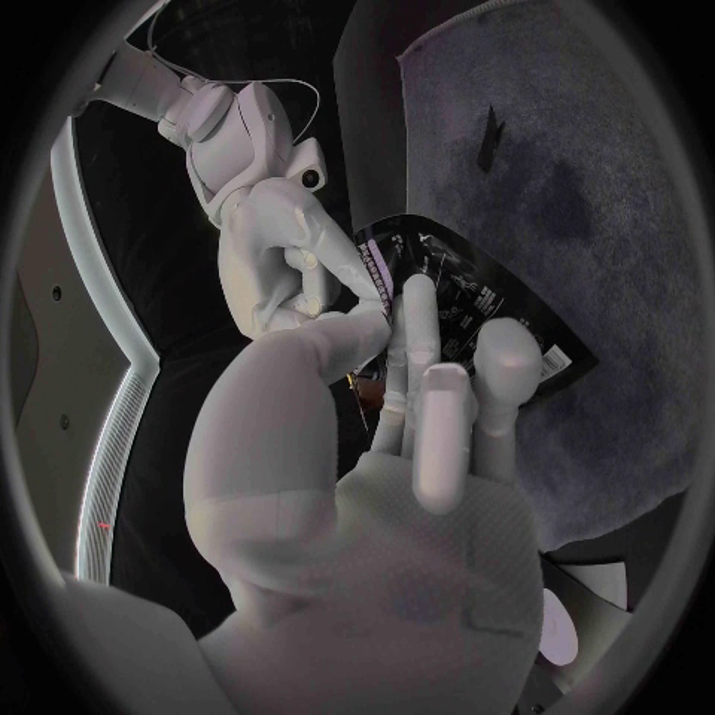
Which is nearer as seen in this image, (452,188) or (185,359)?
(452,188)

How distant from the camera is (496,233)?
0.368 feet

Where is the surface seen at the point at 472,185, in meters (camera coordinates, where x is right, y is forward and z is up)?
(0.085, 0.117, 0.104)

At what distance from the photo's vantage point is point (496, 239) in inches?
4.48

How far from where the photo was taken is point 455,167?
0.13m

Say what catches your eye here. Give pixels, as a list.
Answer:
- black printed foil packet [447, 291]

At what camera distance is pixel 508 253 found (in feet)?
0.35

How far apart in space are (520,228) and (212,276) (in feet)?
4.22

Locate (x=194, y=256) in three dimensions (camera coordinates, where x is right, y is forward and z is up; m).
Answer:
(-0.901, 0.834, 0.442)

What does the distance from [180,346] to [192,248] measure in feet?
1.76

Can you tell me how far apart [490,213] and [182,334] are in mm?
1502

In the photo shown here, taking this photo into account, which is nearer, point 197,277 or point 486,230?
point 486,230

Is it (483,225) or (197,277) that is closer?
(483,225)

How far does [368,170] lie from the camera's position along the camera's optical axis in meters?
0.32

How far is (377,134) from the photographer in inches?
9.40

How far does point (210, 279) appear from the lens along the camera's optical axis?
0.93 metres

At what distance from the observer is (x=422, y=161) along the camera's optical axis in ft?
0.54

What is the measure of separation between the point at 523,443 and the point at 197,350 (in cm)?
146.0
